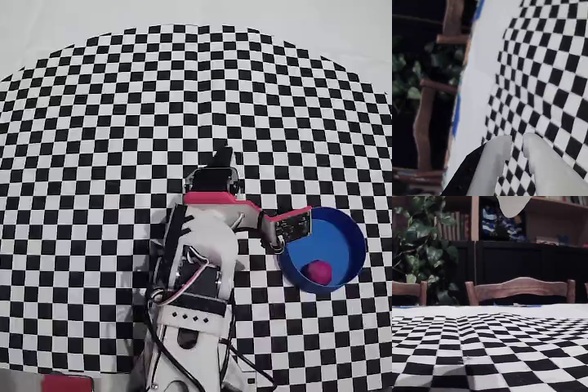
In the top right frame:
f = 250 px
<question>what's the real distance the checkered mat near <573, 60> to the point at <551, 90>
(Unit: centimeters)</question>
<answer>Somewhere around 4.5cm.</answer>
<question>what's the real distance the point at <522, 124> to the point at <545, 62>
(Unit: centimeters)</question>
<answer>Somewhere around 8.8cm.</answer>
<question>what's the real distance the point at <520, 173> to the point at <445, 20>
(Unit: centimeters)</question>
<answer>Somewhere around 51.5cm.</answer>
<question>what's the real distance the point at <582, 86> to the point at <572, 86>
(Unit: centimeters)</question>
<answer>Somewhere around 1.5cm.</answer>
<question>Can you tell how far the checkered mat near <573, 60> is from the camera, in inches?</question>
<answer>Depth: 9.3in.</answer>
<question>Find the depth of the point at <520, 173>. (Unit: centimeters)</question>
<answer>Looks like 31.0cm.</answer>
